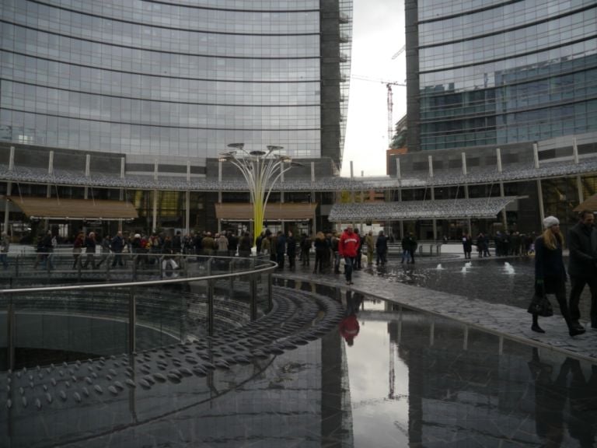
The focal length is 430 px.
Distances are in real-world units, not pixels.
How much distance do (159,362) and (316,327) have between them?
2.90 meters

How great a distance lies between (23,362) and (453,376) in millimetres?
4783

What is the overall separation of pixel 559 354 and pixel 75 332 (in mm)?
6561

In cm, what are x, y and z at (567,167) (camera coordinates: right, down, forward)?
(2486, -520, 3959)

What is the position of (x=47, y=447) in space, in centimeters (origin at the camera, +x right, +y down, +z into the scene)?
(-185, 165, 316)

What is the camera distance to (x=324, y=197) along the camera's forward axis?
2096 inches

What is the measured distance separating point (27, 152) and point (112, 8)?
74.7 ft

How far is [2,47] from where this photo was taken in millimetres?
49156

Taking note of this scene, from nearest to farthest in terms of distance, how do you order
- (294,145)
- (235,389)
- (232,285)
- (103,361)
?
(235,389) → (103,361) → (232,285) → (294,145)

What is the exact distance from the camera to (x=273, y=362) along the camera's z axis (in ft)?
17.4

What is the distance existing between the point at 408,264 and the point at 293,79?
4399 centimetres

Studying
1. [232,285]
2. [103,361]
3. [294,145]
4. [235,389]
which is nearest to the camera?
[235,389]

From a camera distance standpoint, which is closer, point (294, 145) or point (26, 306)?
point (26, 306)

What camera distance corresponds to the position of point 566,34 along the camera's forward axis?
50.2 meters

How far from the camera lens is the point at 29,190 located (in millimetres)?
43062

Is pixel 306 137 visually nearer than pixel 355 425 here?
No

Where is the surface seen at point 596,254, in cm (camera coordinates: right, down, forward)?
(442, 46, 636)

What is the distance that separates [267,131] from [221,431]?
2279 inches

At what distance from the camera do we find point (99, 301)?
20.1ft

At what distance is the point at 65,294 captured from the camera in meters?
6.70

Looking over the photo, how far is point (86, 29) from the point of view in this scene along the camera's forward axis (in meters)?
54.7

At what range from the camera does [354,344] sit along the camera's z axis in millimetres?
6180

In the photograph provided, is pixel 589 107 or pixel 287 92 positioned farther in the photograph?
pixel 287 92
